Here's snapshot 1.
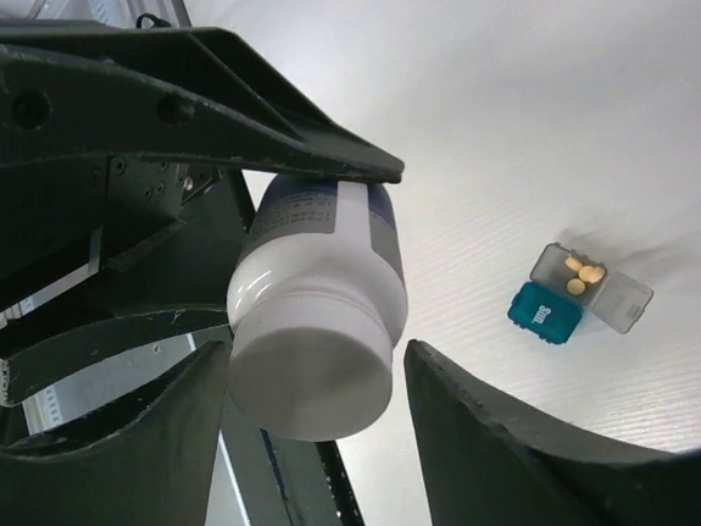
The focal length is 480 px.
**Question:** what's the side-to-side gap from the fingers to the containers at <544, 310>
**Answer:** 5.7 inches to the right

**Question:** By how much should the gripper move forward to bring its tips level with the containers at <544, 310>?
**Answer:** roughly 4.0 inches

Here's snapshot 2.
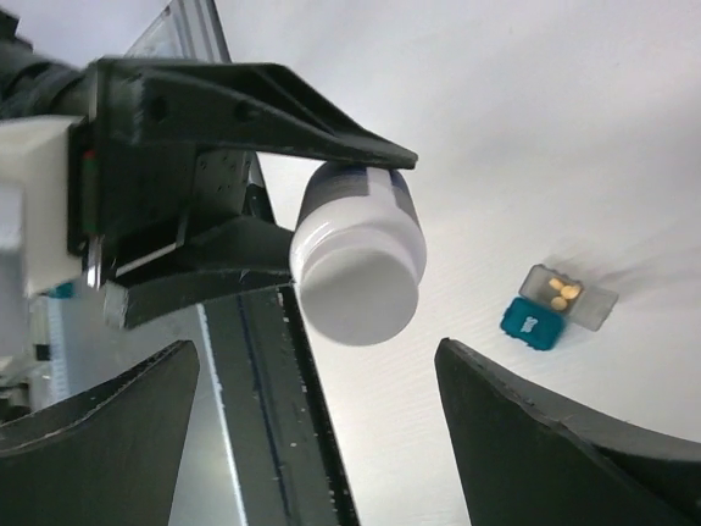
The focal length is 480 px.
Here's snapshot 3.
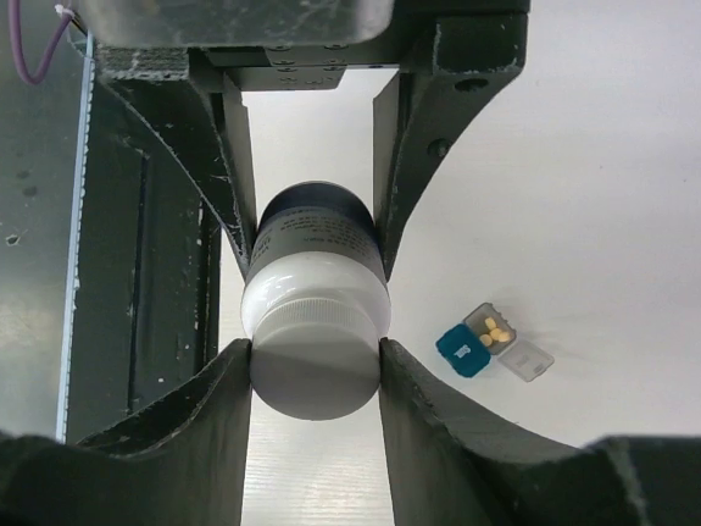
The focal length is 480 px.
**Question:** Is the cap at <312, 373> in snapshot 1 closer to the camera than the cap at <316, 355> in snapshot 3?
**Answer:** yes

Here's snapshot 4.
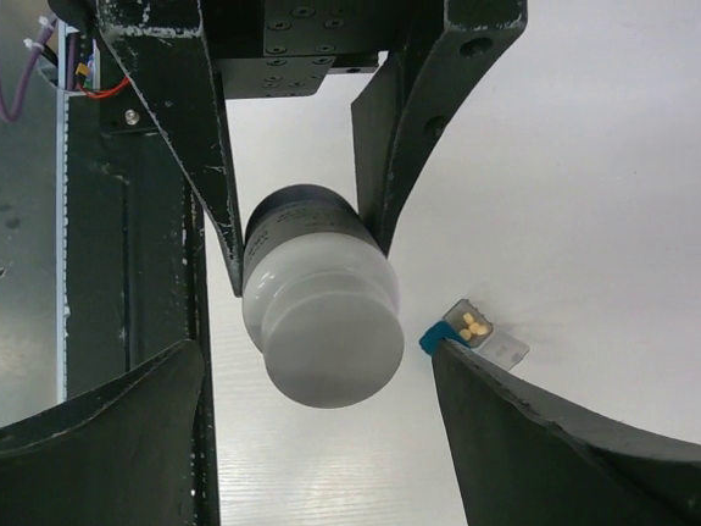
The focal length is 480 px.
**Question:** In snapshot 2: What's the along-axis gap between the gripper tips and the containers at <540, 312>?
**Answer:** roughly 5.1 inches

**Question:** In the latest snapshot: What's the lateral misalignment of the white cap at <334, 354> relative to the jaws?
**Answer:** 0.2 inches to the right

